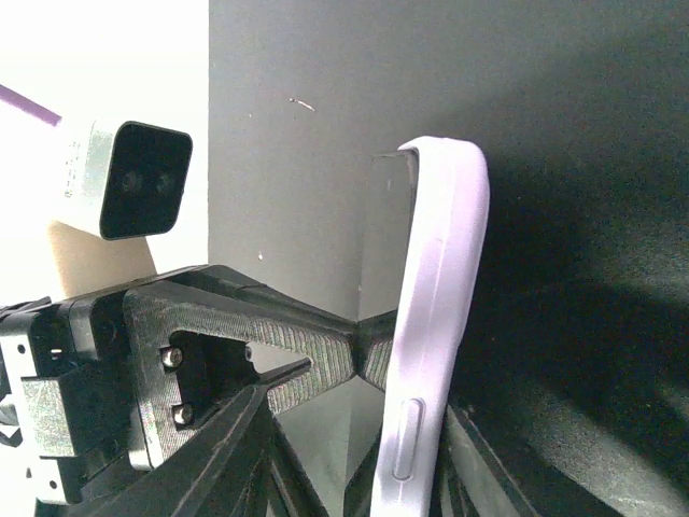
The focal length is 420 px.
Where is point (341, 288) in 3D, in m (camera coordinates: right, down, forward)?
(0.001, 0.013, 0.200)

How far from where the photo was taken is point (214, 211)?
0.500 m

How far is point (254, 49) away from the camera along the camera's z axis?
1.042ft

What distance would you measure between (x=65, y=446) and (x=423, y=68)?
0.163 metres

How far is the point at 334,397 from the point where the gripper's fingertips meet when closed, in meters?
0.125

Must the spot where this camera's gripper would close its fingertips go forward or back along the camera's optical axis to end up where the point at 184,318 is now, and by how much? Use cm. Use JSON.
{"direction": "forward", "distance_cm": 4.5}

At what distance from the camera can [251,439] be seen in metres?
0.077

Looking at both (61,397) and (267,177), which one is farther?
(267,177)

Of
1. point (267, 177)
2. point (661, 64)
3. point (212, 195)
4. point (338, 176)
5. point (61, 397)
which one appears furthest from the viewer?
point (212, 195)

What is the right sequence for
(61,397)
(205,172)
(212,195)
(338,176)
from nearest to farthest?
(61,397), (338,176), (212,195), (205,172)

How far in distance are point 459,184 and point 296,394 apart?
9.9 cm

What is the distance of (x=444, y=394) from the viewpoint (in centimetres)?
7.8

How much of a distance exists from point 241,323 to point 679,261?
0.383 feet

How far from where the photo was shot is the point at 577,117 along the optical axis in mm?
91

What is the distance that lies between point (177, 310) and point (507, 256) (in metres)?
0.104

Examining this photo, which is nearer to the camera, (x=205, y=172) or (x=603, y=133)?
(x=603, y=133)

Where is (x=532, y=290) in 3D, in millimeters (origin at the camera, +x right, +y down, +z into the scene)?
(48, 8, 104)

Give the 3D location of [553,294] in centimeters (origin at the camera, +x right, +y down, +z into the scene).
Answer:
(5.0, 0.8, 9.8)

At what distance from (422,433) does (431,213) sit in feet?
0.136

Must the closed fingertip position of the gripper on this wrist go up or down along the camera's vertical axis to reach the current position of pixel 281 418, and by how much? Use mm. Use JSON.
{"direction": "down", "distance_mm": 80}

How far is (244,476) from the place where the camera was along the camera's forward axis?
73 millimetres

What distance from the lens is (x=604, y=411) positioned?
0.089 meters

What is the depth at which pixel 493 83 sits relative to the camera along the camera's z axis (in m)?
0.112

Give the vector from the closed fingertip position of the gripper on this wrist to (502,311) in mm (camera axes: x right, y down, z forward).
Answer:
(41, -19, 17)

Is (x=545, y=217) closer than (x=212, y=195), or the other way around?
(x=545, y=217)

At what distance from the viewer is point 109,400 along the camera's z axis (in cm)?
14.0

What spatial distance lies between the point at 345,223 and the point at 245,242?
0.192 metres
